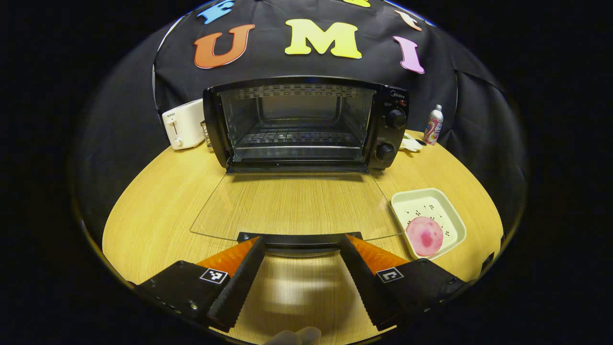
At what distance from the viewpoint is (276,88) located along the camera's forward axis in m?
0.188

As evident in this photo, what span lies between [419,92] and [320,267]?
90.5 centimetres

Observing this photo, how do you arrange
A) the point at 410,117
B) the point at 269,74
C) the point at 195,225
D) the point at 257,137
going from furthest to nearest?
1. the point at 410,117
2. the point at 269,74
3. the point at 257,137
4. the point at 195,225

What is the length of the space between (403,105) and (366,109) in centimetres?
6.6

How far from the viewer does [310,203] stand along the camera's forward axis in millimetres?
232

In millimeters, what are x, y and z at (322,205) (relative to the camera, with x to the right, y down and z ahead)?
(26, 51, 230)

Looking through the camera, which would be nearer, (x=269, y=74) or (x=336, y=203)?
(x=336, y=203)

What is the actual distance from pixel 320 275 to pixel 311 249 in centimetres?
3.9

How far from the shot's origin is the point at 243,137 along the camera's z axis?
29.6cm

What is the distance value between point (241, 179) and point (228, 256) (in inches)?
7.87

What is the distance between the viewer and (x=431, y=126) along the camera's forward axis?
38.5cm

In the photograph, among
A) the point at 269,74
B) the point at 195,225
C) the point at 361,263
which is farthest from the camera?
the point at 269,74

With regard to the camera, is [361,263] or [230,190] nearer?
[361,263]

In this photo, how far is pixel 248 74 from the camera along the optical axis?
1.516ft

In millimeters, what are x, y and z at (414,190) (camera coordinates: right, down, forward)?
(199, 31, 228)

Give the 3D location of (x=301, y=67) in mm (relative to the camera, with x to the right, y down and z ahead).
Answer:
(-14, -497, 467)

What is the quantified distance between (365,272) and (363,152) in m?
0.228

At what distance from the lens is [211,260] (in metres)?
0.084

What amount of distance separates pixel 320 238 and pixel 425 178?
11.73 inches

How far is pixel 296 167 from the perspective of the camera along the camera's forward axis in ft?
0.882

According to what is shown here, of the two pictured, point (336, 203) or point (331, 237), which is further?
point (336, 203)

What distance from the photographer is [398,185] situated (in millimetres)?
262

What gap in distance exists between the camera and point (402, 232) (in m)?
0.175
